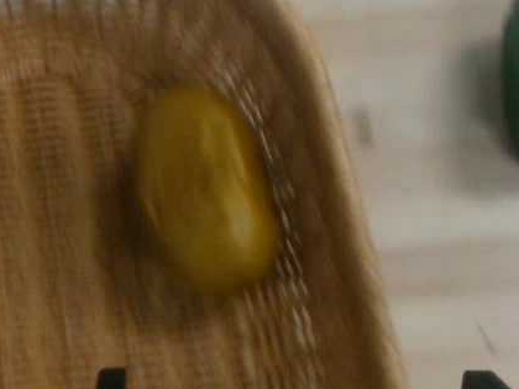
(1) gripper aperture needed for the small yellow-orange fruit?
Solution: 5.2 centimeters
(2) What's the depth to the small yellow-orange fruit?
Solution: 29.5 centimeters
(3) Okay, and how long is the small yellow-orange fruit?
Solution: 9.0 centimeters
